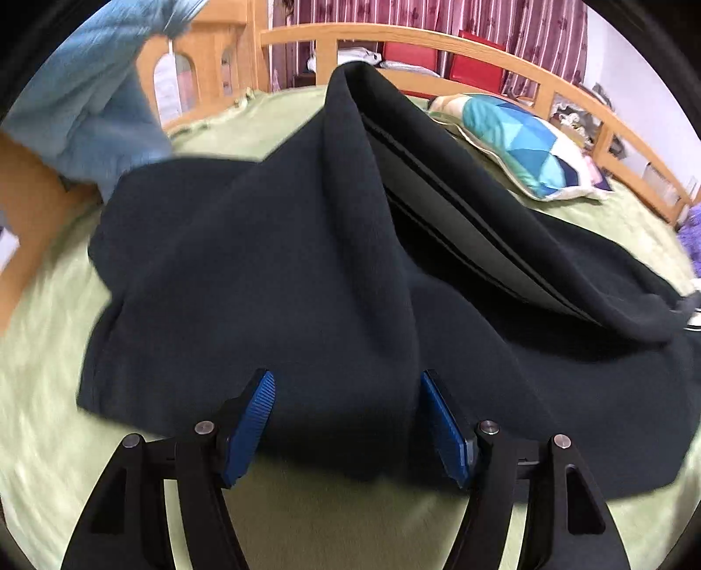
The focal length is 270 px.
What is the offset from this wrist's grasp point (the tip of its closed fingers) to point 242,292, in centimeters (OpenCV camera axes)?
(-5.3, -4.1, 0.1)

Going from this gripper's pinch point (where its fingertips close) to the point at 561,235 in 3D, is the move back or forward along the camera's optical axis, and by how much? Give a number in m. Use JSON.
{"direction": "forward", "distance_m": 0.093}

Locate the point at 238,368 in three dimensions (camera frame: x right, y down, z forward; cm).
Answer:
(-5.2, 3.1, 12.0)

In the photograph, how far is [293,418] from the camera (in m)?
0.107

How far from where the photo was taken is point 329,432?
106 mm

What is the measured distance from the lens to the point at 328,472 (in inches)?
4.23

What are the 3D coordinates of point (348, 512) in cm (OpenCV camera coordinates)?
(0.1, 9.5, 9.7)

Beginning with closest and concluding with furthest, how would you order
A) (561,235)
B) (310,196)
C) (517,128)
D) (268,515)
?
(268,515) → (310,196) → (561,235) → (517,128)

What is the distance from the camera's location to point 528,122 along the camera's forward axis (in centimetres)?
28.1

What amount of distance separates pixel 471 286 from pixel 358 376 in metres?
0.103

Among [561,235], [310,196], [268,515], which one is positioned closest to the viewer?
[268,515]

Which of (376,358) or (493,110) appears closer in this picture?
(376,358)

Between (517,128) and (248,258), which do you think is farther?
(517,128)

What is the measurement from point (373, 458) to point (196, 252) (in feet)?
0.467

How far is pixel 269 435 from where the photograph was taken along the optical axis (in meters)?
0.108

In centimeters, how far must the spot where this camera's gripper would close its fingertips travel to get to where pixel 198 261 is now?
10.3

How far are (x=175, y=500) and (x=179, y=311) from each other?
0.106 meters

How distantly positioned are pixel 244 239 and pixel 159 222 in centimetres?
10.6

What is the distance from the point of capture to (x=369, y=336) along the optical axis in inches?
4.54

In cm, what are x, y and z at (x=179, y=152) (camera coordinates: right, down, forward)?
(-30.8, -28.2, 36.7)

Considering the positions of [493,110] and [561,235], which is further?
[493,110]

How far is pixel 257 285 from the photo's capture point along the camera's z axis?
0.429 ft

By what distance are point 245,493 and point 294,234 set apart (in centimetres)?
13.2

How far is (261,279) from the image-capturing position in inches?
5.15

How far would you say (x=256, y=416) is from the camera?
0.088m

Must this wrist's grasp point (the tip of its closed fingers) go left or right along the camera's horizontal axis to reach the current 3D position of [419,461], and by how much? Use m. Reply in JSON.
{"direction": "right", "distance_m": 0.034}

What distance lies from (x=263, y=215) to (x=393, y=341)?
92mm
